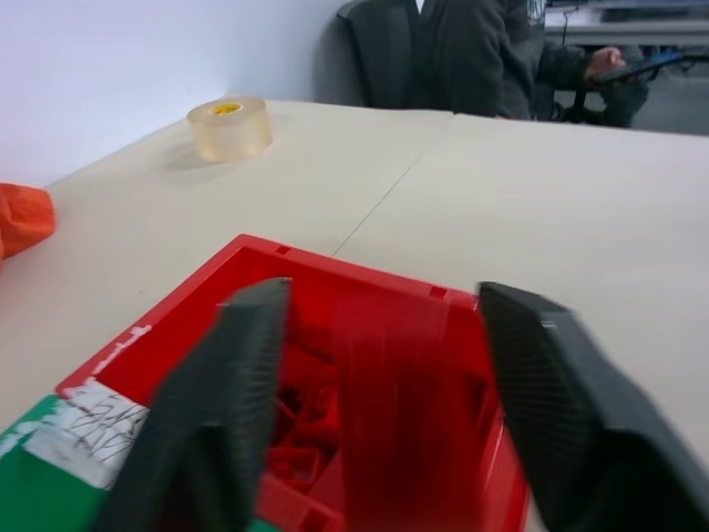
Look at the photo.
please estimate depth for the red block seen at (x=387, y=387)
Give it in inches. 3.9 in.
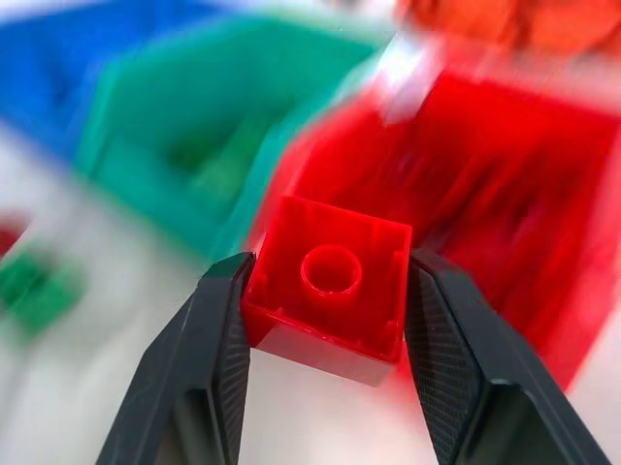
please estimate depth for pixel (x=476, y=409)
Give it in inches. 2.3 in.
